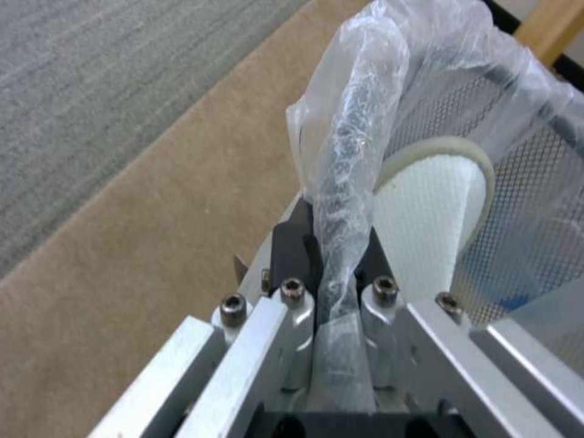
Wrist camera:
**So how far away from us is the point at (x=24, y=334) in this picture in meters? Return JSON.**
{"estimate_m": 0.383}

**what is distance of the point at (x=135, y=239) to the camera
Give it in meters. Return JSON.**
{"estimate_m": 0.465}

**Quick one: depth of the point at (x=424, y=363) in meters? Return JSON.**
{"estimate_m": 0.078}

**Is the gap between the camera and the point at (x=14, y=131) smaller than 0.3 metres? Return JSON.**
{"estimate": false}

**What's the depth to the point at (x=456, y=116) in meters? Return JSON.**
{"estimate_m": 0.174}

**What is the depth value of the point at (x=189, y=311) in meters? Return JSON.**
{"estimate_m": 0.442}

